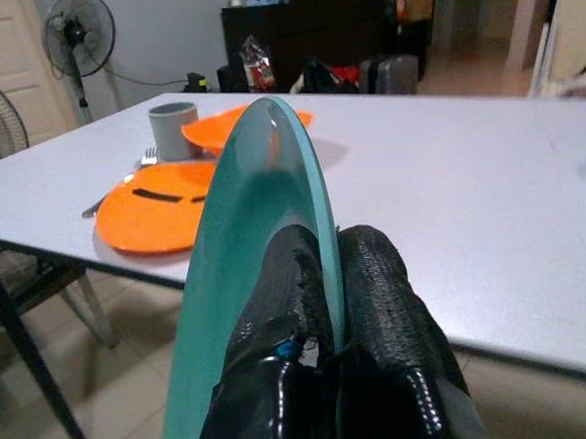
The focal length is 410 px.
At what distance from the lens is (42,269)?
92.1 cm

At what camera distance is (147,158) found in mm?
633

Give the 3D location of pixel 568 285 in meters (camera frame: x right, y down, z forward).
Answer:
(0.230, 0.055, 0.343)

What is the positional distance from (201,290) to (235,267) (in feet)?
0.10

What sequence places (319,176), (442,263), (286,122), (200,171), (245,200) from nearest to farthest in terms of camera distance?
(319,176), (286,122), (245,200), (442,263), (200,171)

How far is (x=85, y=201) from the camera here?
55.8 centimetres

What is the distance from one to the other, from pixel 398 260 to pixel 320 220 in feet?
0.06

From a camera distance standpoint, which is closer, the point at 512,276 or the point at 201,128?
the point at 512,276

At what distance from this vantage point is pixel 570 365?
0.28 metres

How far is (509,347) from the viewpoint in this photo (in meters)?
0.29

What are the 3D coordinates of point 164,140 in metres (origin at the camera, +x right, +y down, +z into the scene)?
(-0.197, -0.122, 0.627)

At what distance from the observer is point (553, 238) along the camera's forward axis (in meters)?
0.40

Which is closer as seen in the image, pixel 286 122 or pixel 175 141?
pixel 286 122

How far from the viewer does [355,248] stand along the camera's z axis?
7.8 cm

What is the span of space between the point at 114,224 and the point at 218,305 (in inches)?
12.28

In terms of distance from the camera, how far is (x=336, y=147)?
65.7 cm

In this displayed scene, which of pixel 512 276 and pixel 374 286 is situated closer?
pixel 374 286

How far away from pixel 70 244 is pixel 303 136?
447 mm

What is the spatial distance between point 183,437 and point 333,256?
0.607 ft

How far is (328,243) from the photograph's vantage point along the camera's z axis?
7.6 centimetres

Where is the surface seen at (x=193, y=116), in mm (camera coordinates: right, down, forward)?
(-156, -161, 641)

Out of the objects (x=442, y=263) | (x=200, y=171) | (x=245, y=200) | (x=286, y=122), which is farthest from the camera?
(x=200, y=171)

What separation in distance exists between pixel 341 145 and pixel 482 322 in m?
0.41
